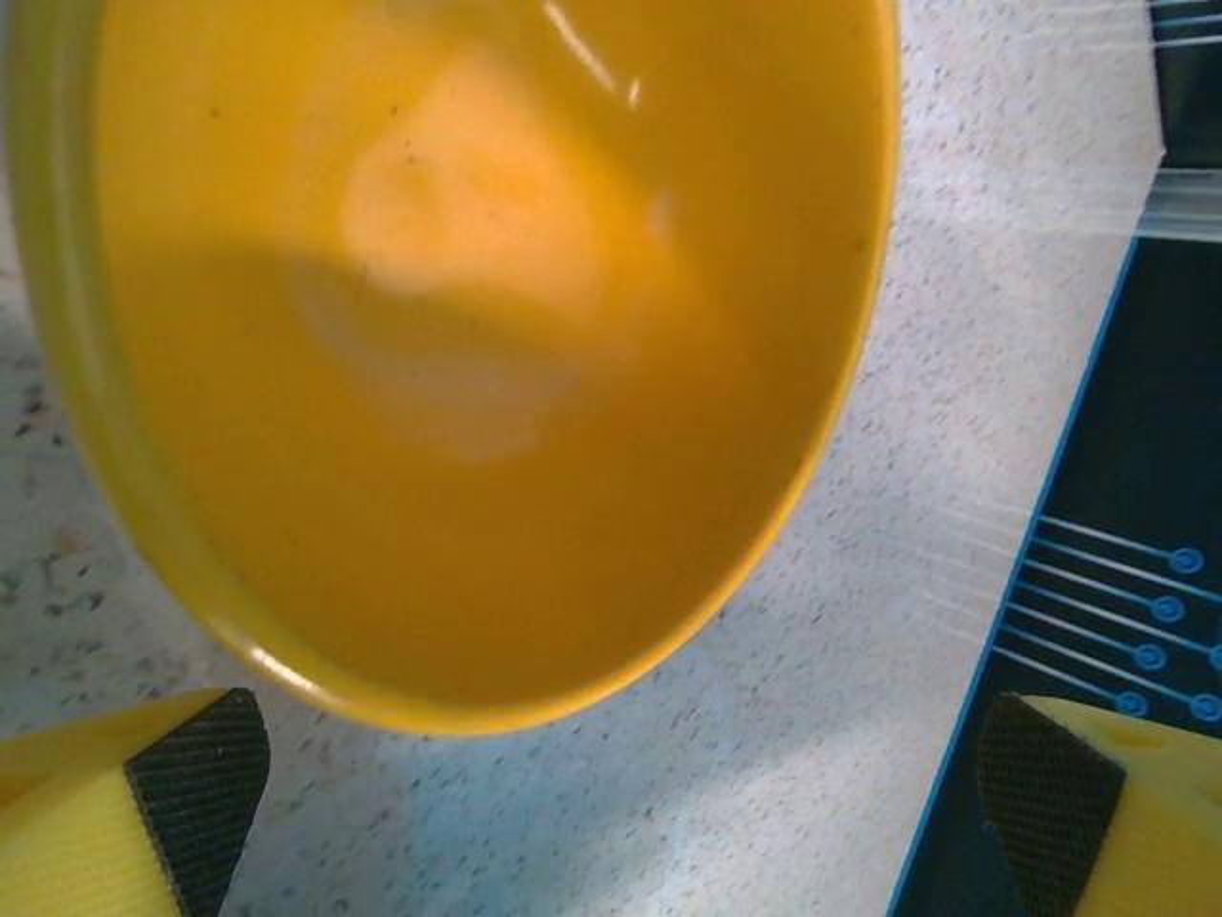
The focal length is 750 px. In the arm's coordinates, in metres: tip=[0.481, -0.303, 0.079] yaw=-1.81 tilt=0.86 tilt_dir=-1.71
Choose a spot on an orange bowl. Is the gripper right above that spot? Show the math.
Orange bowl: at (478, 344)
Spot straight below the gripper: (597, 715)
Offset right in the image ≈ 0.023 m, after correcting for the viewing angle (in raw pixels, the point is left of the landing spot)
Offset up in the image ≈ 0.036 m
Image right, in the arm's axes = (cos(yaw), sin(yaw)) = (cos(-1.81), sin(-1.81)) = (-0.237, -0.972)
Image up, in the arm's axes = (-sin(yaw), cos(yaw)) = (0.972, -0.237)
Move = offset right × image right + offset up × image up = 0.023 × (-0.237, -0.972) + 0.036 × (0.972, -0.237) = (0.030, -0.031) m
Goal = tip + move = (0.481, -0.303) + (0.030, -0.031) = (0.511, -0.334) m
Distance to move = √(0.030² + (-0.031)²) = 0.043 m
Lined up (within 0.02 m)? 0.043 ≥ 0.02, so no
